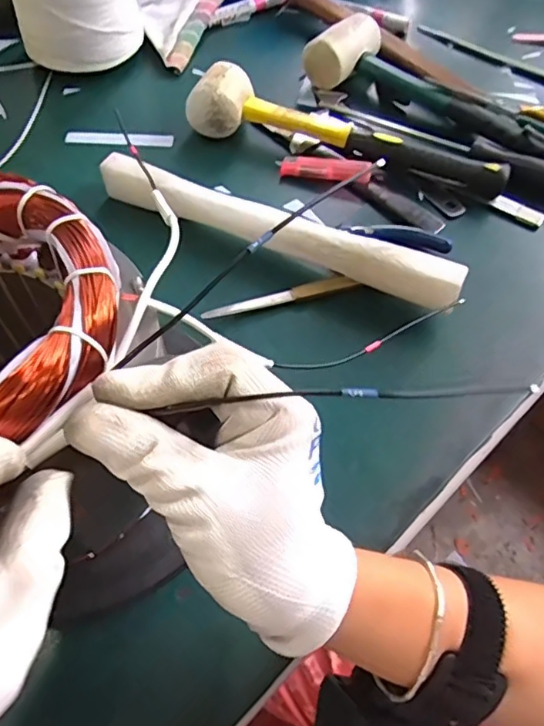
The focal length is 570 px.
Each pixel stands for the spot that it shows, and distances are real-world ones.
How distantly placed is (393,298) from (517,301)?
0.099 meters

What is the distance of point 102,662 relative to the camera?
0.301 metres

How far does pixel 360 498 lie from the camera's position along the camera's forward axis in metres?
0.354

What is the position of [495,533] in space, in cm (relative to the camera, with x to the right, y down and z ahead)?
(43.2, 33.0, 111.0)

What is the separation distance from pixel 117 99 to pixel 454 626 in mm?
546

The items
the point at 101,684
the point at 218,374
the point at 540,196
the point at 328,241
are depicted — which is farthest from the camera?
the point at 540,196

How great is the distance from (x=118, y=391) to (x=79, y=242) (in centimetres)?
6.7

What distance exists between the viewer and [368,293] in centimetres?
43.2

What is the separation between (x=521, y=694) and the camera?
25.1 cm

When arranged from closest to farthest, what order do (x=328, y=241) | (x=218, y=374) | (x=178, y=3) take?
(x=218, y=374) < (x=328, y=241) < (x=178, y=3)

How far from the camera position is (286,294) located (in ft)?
1.424

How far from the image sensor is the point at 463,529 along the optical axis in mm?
1107

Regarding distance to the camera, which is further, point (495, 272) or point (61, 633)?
point (495, 272)

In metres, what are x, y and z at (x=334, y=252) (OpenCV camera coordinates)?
(0.046, -0.081, 0.423)

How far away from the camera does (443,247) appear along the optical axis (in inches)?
17.92

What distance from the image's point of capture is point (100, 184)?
19.13 inches

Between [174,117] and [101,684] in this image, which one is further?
[174,117]

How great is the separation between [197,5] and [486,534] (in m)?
0.994

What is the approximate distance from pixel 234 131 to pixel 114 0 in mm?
172

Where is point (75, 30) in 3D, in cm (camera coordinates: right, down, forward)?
(-18.6, -31.4, 54.2)

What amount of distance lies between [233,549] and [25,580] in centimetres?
6.8

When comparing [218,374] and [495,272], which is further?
[495,272]

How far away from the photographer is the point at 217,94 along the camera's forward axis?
498mm
